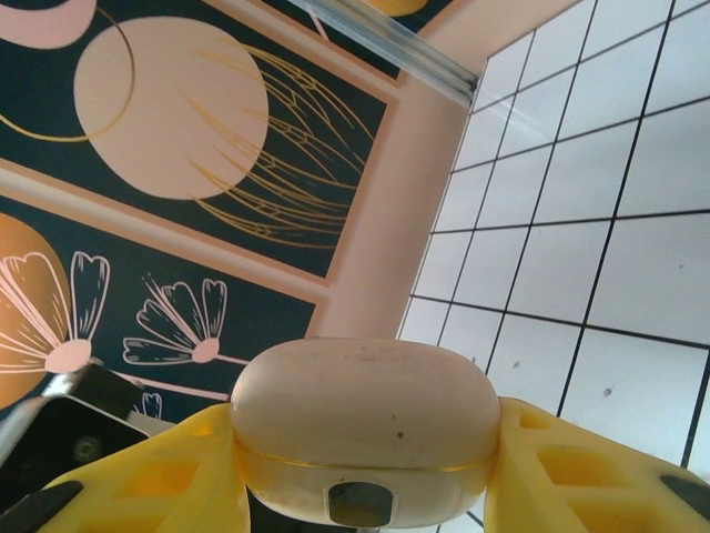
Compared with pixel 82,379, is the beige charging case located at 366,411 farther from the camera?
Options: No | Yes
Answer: No
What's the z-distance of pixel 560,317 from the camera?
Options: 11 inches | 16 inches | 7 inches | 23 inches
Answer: 16 inches
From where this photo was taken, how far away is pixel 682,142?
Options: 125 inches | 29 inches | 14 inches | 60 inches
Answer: 14 inches
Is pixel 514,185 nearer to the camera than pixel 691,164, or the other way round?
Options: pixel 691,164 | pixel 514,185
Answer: pixel 691,164
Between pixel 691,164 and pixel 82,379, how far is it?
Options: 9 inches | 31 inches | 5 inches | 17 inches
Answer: 17 inches
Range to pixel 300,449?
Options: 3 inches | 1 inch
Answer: 3 inches
